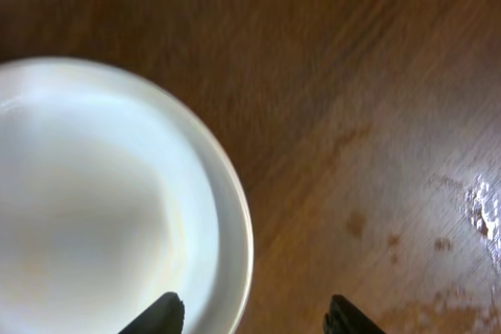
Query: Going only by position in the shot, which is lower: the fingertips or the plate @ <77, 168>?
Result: the fingertips
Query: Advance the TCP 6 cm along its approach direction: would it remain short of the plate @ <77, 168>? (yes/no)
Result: yes
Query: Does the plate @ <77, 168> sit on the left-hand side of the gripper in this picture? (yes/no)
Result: yes
